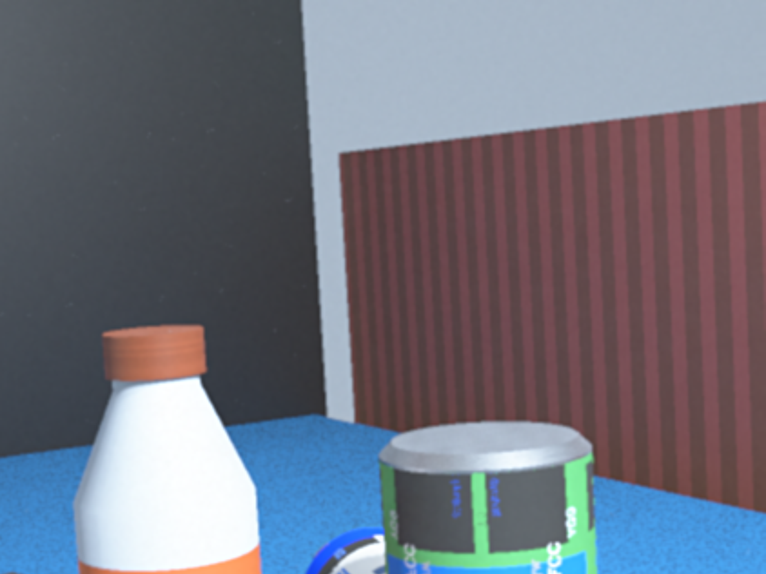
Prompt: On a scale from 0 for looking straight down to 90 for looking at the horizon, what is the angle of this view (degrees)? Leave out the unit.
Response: 86

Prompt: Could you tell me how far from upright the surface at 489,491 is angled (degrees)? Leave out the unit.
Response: 0

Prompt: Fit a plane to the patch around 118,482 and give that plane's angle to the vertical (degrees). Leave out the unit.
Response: 24

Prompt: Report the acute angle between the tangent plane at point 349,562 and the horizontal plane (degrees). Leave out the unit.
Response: 32

